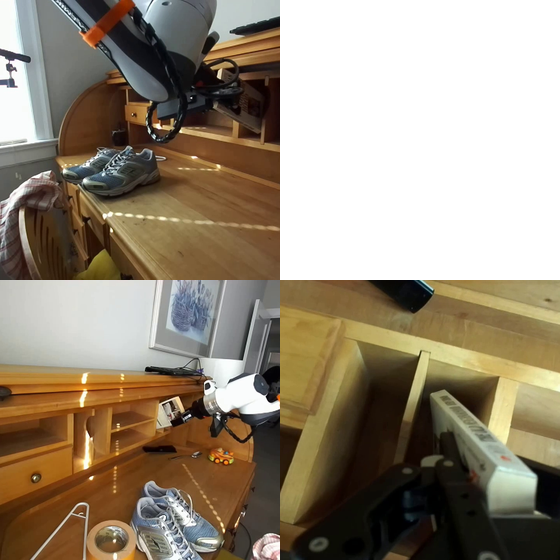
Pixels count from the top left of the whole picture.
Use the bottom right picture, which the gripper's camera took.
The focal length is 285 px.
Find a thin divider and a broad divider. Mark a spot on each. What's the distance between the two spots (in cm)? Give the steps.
Thin divider: at (414, 401), depth ≈ 24.1 cm
Broad divider: at (320, 447), depth ≈ 23.2 cm
Gap across the image ≈ 8.5 cm
Depth gap = 24.1 - 23.2 = 0.9 cm
Distance = √(gap across the image² + depth gap²) = √(8.5² + 0.9²) = 8.5 cm
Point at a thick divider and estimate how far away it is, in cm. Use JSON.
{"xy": [503, 409], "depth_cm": 24.2}
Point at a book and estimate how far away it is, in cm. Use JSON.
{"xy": [478, 431], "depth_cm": 14.8}
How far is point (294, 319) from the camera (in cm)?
23.3
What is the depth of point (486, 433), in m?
0.15
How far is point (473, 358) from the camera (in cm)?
25.2
